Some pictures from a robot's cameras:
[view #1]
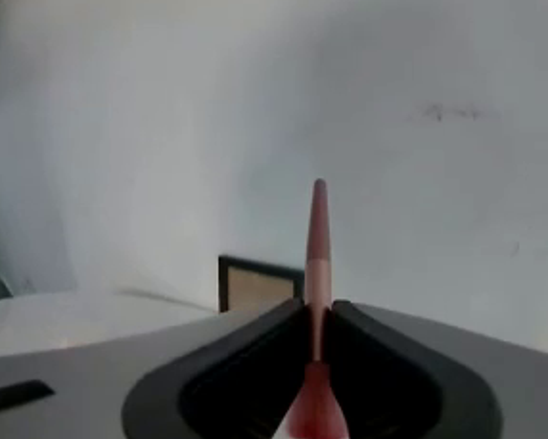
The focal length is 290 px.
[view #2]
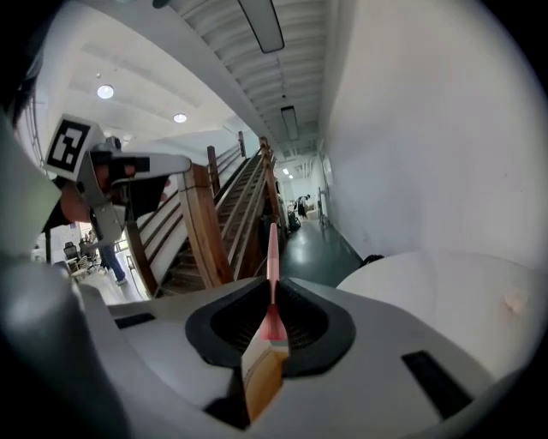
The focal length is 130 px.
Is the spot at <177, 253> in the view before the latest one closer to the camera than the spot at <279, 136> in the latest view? yes
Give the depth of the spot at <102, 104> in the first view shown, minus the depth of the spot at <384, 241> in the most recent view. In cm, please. -27.2 cm
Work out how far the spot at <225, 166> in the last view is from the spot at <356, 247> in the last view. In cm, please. 405.0 cm
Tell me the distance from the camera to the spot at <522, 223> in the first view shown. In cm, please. 24.6 cm
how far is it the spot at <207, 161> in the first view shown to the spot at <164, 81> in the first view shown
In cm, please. 17.4 cm
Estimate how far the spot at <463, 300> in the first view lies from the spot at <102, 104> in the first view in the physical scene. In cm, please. 76.0 cm
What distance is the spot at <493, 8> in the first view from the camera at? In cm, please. 19.8 cm
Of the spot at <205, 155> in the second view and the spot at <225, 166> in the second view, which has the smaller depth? the spot at <205, 155> in the second view
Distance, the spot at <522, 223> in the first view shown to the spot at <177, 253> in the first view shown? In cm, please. 53.2 cm
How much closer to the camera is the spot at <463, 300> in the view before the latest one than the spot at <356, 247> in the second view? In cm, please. 135.6 cm
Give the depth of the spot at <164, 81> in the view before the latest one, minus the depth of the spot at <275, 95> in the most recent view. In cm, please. -113.1 cm
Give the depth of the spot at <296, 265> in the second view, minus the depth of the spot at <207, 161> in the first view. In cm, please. 154.5 cm
